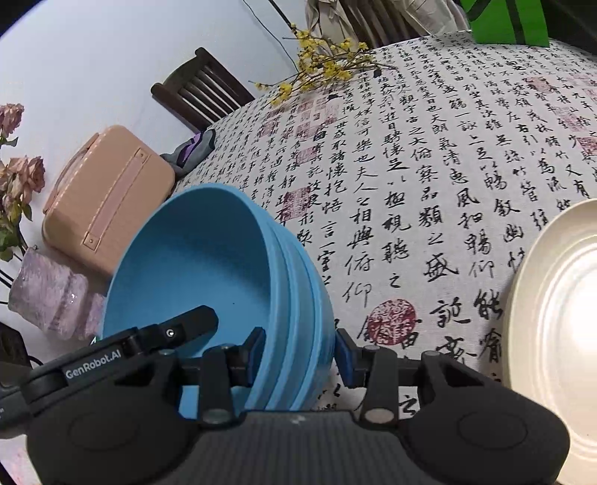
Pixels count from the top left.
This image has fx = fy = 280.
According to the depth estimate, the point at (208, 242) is 6.8 inches from the camera.
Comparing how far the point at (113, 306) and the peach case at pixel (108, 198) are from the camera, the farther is the peach case at pixel (108, 198).
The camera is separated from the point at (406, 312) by 8.3 inches.
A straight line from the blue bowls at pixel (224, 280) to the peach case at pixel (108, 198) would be 19.1 inches long.
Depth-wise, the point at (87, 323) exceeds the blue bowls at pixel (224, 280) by 8.8 inches.
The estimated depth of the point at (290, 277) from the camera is 4.4 inches.
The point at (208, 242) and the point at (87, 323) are 17.0 inches apart.
